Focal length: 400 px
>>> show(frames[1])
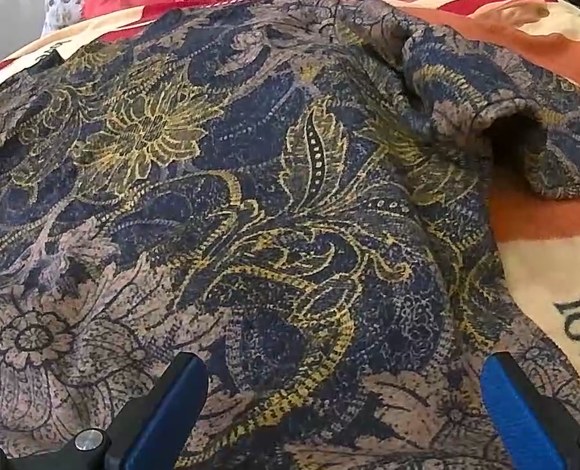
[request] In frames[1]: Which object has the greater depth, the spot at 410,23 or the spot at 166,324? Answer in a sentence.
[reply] Ranking the spot at 410,23 and the spot at 166,324 by depth, the farther comes out as the spot at 410,23.
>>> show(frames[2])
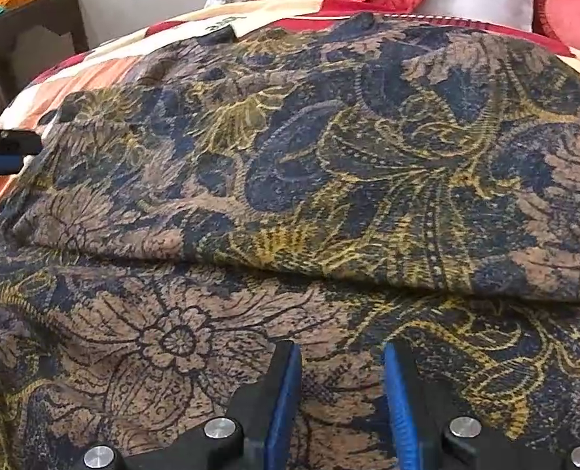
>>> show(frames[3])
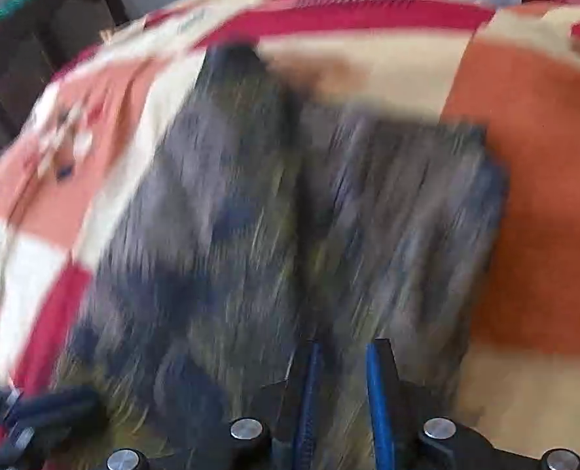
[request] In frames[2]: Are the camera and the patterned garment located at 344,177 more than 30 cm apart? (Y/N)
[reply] N.
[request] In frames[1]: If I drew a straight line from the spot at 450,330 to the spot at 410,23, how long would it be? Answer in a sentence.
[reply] The distance from the spot at 450,330 to the spot at 410,23 is 16.3 cm.
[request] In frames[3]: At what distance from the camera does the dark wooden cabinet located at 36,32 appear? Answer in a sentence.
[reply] Seen from the camera, the dark wooden cabinet located at 36,32 lies at a depth of 192.2 cm.
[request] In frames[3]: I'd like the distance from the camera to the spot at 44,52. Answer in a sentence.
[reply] As far as I can tell, the spot at 44,52 is 206.1 cm from the camera.
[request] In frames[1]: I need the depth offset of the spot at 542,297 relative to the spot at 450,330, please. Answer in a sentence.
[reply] The difference in camera distance, the spot at 542,297 minus the spot at 450,330, is 2.8 cm.
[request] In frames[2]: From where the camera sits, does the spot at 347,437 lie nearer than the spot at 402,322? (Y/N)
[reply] Y.
